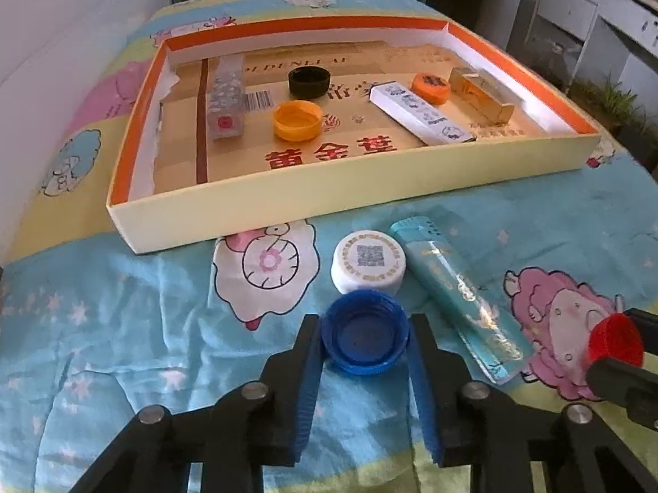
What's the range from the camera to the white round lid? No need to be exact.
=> Looks like 139 mm.
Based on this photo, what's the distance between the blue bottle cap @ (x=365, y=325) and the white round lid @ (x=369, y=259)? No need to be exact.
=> About 29 mm apart.
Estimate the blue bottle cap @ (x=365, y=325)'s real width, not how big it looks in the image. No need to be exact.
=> Best guess: 30 mm.
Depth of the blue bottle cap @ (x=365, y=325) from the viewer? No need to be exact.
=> I'd say 122 mm.
